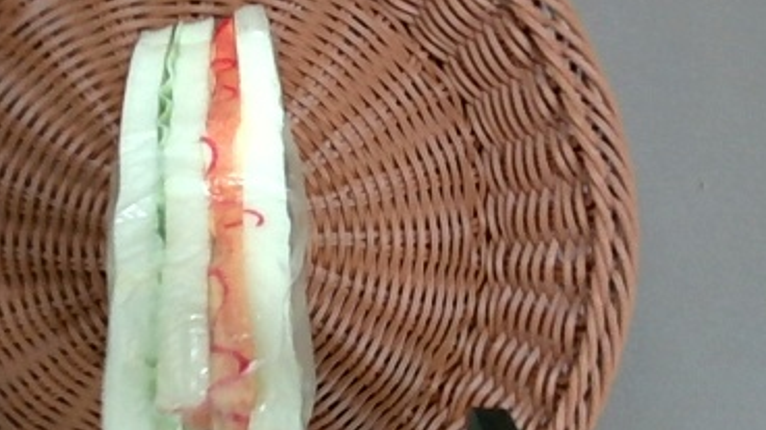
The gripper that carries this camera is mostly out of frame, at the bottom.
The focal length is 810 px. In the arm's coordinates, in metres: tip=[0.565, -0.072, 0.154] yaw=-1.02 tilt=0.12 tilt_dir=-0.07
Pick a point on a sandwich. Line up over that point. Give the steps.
Sandwich: pixel (204, 266)
Where the gripper would land: (236, 364)
Error right in the image ~ -0.007 m
Error up in the image ~ 0.022 m
Image right, in the arm's axes = (cos(yaw), sin(yaw)) = (cos(-1.02), sin(-1.02)) = (0.523, -0.852)
Image up, in the arm's axes = (-sin(yaw), cos(yaw)) = (0.852, 0.523)
Move = error right * image right + error up * image up = -0.007 * (0.523, -0.852) + 0.022 * (0.852, 0.523) = (0.015, 0.017) m
Goal = tip + move = (0.565, -0.072) + (0.015, 0.017) = (0.580, -0.055) m
Length of the move = sqrt(0.015**2 + 0.017**2) = 0.023 m
Lined up already (within 0.02 m)? 0.023 >= 0.02, so no
